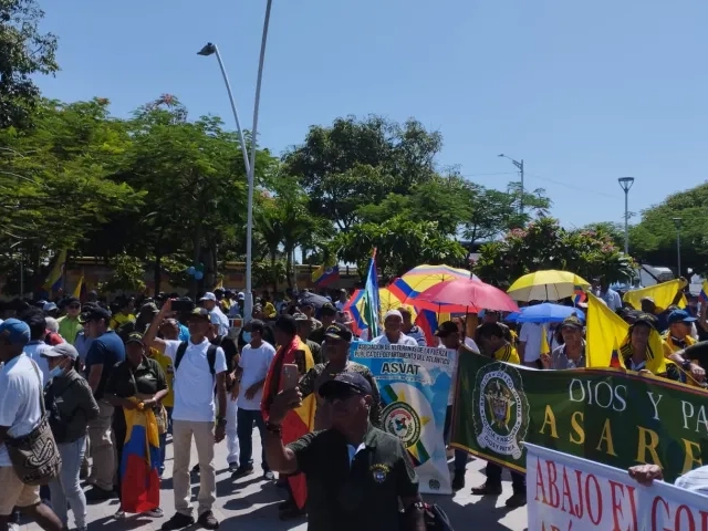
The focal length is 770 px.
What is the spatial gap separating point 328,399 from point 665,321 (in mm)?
10599

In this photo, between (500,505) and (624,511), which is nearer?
(624,511)

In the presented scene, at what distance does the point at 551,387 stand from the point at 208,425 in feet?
9.53

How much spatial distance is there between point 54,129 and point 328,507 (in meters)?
18.6

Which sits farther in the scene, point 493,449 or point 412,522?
point 493,449

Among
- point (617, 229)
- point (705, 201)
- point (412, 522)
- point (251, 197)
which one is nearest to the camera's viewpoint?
point (412, 522)

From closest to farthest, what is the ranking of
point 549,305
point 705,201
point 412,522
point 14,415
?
point 412,522 → point 14,415 → point 549,305 → point 705,201

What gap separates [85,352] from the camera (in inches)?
352

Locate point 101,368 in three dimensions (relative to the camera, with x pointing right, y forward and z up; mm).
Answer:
(-2347, 7165, -960)

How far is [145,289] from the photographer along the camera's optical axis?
27.5m

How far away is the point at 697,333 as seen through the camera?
1301 centimetres

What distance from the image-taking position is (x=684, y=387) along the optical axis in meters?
5.07

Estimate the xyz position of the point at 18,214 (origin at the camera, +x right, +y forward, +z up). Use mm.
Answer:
(-6828, 15672, 1047)

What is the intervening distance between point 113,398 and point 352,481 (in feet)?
13.3

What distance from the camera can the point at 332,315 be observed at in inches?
364

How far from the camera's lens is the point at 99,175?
57.0 feet

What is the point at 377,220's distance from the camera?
36.2 metres

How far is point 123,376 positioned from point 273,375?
132 cm

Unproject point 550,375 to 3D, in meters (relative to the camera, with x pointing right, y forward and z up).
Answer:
(1.56, 6.19, -0.88)

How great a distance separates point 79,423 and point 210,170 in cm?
1525

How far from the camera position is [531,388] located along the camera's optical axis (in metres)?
6.40

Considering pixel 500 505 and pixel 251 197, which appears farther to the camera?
pixel 251 197

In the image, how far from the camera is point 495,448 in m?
6.81
